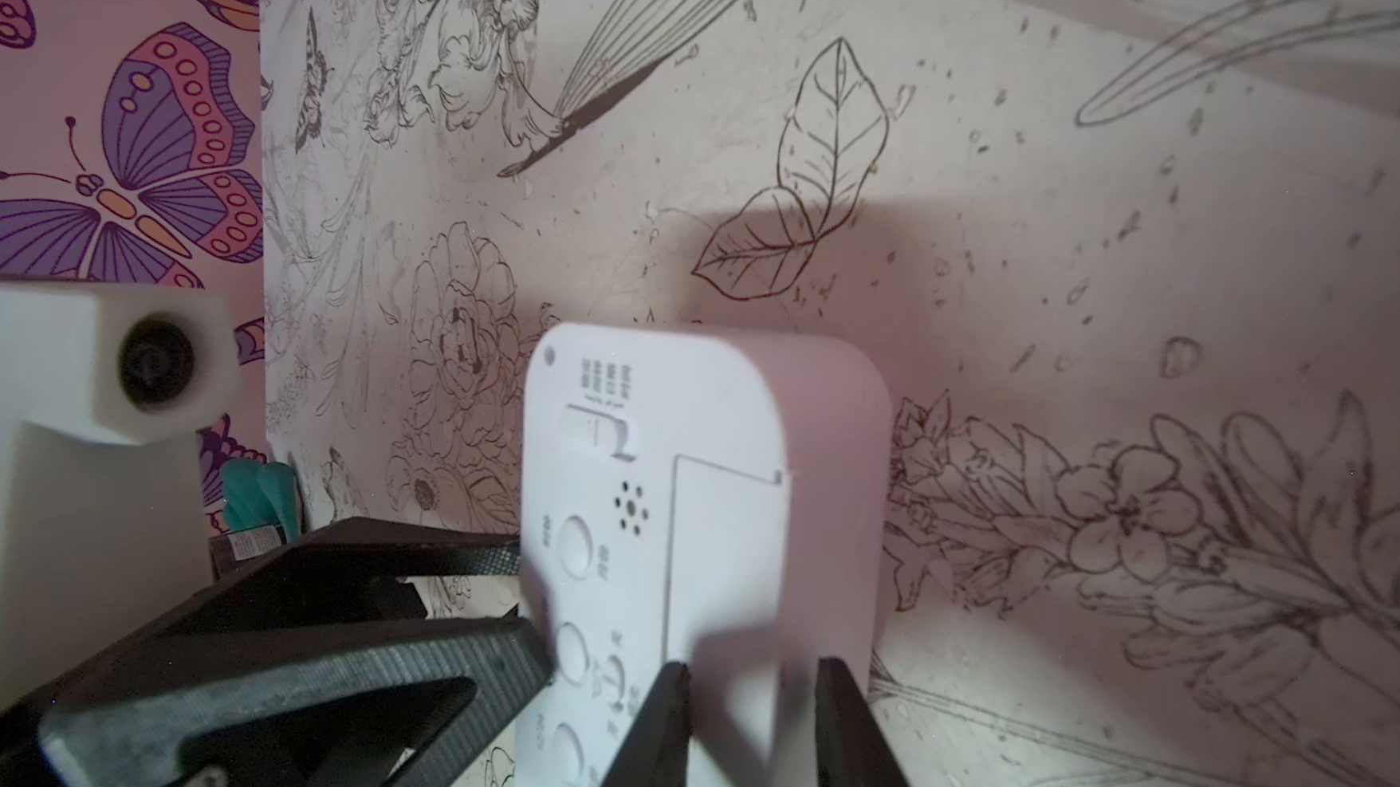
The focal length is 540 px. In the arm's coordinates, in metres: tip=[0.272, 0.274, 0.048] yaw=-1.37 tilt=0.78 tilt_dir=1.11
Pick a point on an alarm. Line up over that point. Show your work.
Alarm: pixel (713, 448)
Where the gripper would land: (754, 693)
Gap right in the picture ≈ -0.005 m
Gap up in the picture ≈ 0.041 m
Picture right, in the arm's axes = (cos(yaw), sin(yaw)) = (cos(-1.37), sin(-1.37)) = (0.199, -0.980)
Picture up, in the arm's axes = (-sin(yaw), cos(yaw)) = (0.980, 0.199)
Move = gap right × picture right + gap up × picture up = -0.005 × (0.199, -0.980) + 0.041 × (0.980, 0.199) = (0.039, 0.013) m
New position = tip + move = (0.272, 0.274) + (0.039, 0.013) = (0.311, 0.287) m
Distance to move = √(0.039² + 0.013²) = 0.041 m
Lined up to begin with (within 0.02 m)? 0.041 ≥ 0.02, so no
